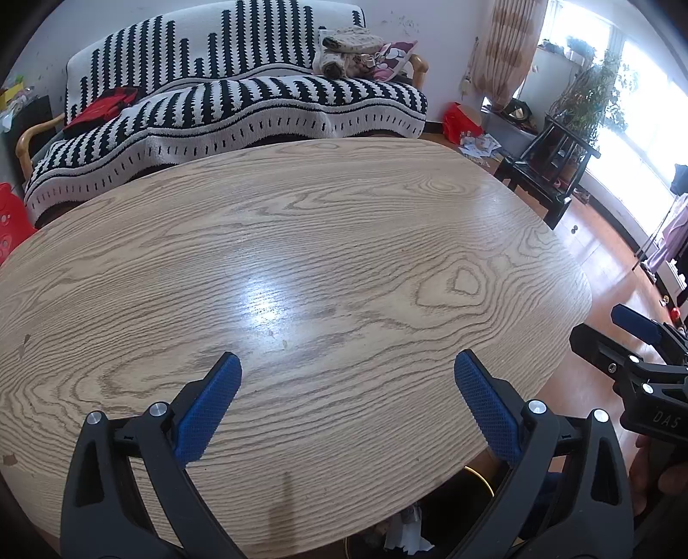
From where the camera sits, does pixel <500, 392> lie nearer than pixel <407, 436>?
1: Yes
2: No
1
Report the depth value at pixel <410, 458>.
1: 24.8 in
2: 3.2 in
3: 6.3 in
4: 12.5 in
3
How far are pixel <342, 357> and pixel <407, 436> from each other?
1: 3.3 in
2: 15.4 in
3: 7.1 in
1
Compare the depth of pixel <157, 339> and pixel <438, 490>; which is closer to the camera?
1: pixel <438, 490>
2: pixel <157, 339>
1
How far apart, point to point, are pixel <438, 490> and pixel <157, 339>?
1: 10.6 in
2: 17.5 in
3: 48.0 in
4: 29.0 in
1
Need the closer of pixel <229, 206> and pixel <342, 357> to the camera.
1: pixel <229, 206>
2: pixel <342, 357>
2
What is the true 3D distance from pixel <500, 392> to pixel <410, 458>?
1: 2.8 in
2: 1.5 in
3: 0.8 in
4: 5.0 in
4
